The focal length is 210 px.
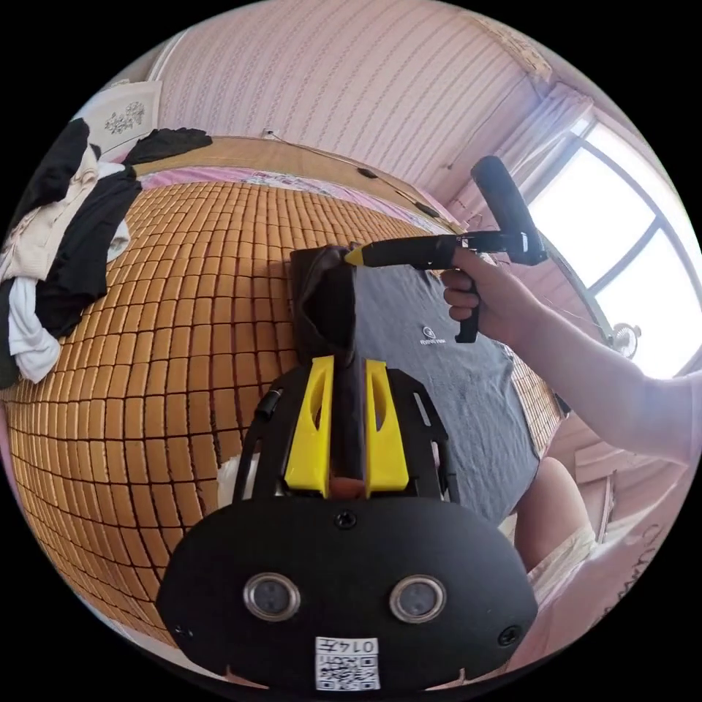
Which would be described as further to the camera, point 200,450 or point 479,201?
point 479,201

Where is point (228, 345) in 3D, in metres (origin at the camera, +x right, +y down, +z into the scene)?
(-0.139, -0.014, 0.205)

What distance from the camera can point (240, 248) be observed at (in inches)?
10.77

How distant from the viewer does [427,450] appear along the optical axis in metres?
0.070

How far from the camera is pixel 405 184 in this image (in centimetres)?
124.5

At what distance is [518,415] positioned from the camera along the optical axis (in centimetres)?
37.5

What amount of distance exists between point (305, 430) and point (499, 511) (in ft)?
1.306

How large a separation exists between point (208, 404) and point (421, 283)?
46.5cm

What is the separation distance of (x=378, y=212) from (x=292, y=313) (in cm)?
59.5

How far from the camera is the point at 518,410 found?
388 mm

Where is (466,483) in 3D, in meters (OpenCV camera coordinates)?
(0.167, 0.185, 0.244)

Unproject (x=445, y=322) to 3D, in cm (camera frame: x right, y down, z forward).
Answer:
(19.7, -7.7, 41.2)

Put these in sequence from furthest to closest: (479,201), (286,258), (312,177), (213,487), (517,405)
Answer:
1. (479,201)
2. (312,177)
3. (517,405)
4. (286,258)
5. (213,487)

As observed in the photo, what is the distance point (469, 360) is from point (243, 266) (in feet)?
1.440

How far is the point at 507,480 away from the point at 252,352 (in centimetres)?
46.9

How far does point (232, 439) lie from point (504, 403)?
0.478 meters

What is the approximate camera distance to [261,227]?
0.323 meters

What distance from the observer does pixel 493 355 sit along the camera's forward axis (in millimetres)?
432

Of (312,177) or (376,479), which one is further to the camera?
(312,177)

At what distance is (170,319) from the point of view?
183mm

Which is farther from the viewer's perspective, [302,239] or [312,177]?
[312,177]

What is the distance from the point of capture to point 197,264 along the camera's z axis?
22.8 centimetres

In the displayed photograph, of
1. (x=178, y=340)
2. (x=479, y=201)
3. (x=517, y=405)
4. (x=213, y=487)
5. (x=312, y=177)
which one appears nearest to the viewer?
(x=213, y=487)
